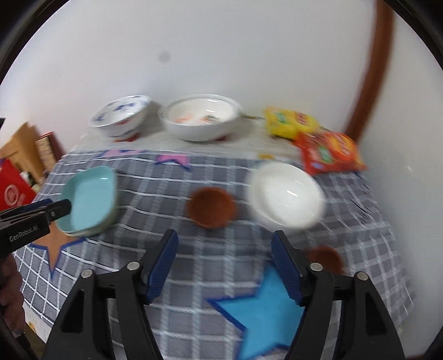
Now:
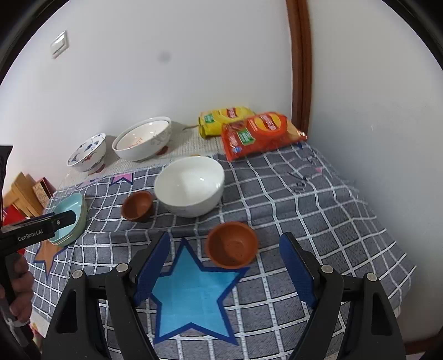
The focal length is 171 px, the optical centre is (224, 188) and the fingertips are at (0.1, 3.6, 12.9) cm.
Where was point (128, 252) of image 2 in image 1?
[196, 267]
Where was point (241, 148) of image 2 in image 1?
[322, 165]
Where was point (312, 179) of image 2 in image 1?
[371, 212]
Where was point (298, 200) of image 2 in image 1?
[366, 232]
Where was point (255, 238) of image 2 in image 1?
[342, 265]
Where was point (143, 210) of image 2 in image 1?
[219, 214]
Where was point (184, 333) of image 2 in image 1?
[266, 352]
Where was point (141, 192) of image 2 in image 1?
[211, 187]
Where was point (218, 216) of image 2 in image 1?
[308, 238]
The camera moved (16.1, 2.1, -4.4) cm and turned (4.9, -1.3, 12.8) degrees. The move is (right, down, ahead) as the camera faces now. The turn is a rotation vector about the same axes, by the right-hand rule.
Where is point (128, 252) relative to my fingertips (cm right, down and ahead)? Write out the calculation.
Same point in image 1: (196, 267)
Lens distortion: too large to triangulate
Depth: about 25.2 cm
Right of the camera: about -17.1 cm
Down from the camera: about 11.2 cm
From the fingertips = (right, down, depth) - fingertips = (-17.1, 11.2, 25.2) - (0.1, 3.6, 12.9) = (-17.2, 7.6, 12.3) cm
Would the fingertips close on that exact spot? no
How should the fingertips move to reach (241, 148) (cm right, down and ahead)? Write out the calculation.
Same point in image 1: (322, 165)
Lens distortion: too large to triangulate
Depth: about 35.9 cm
Right of the camera: about 3.6 cm
Down from the camera: about -8.7 cm
From the fingertips = (right, down, depth) - fingertips = (3.6, -8.7, 35.9) - (0.1, 3.6, 12.9) = (3.5, -12.3, 23.0) cm
Would the fingertips close on that exact spot? no
